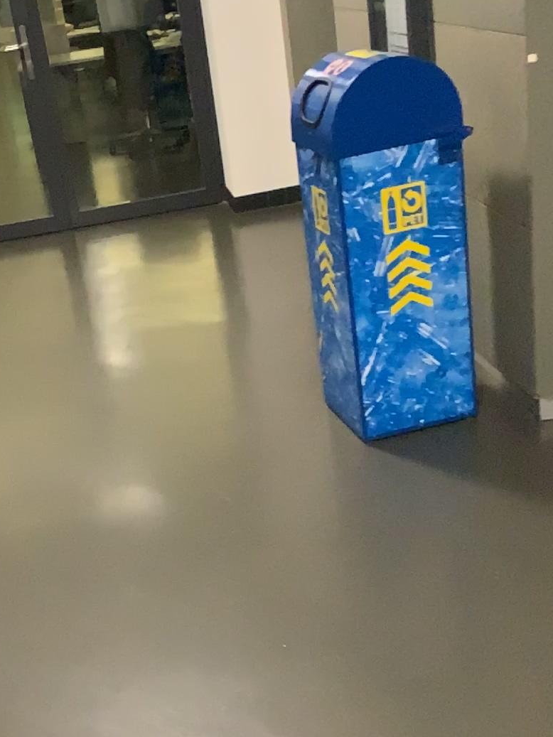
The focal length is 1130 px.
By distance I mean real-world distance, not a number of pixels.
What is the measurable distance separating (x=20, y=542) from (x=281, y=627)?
876mm

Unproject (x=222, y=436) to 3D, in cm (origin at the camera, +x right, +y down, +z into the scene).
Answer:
(-17, 21, 354)

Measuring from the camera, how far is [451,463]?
3.22 m

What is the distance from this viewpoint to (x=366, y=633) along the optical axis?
247 centimetres

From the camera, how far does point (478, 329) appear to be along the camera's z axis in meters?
3.72

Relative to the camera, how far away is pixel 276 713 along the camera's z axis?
88.2 inches

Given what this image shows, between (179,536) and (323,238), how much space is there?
99 cm

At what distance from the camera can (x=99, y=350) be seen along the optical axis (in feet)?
14.6

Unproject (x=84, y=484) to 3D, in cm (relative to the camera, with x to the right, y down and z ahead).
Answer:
(-57, 34, 331)

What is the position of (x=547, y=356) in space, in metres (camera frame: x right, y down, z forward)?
(0.78, -0.03, 3.30)

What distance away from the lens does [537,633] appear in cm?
240

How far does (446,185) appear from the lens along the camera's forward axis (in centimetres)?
328

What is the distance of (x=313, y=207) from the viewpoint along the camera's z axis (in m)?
3.37

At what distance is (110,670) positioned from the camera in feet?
7.98
